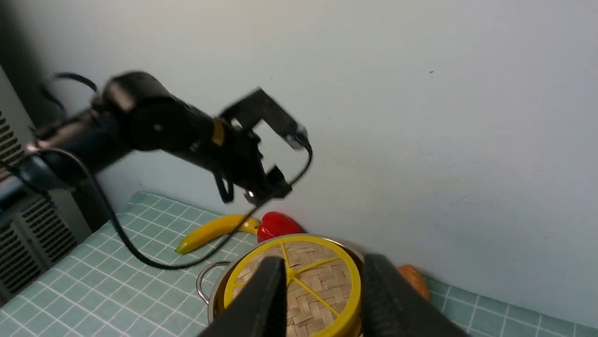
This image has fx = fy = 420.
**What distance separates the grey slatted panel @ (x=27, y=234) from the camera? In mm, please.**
979

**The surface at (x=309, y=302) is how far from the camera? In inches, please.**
25.2

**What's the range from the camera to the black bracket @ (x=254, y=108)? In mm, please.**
505

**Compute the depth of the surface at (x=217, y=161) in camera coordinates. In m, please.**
0.452

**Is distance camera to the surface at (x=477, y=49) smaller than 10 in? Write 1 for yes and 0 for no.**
0

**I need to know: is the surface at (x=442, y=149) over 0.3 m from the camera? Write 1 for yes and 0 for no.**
1

